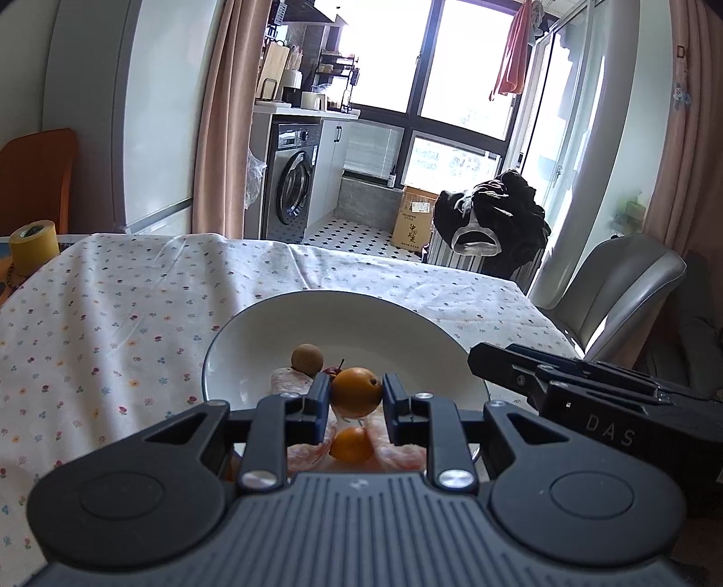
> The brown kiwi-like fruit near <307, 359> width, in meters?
About 0.025 meters across.
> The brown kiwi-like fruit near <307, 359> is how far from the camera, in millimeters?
Roughly 249 millimeters.
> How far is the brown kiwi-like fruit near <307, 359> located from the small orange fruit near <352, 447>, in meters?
Close to 0.082 meters.
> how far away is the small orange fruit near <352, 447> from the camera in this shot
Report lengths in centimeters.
Its depth is about 19.0 centimeters.
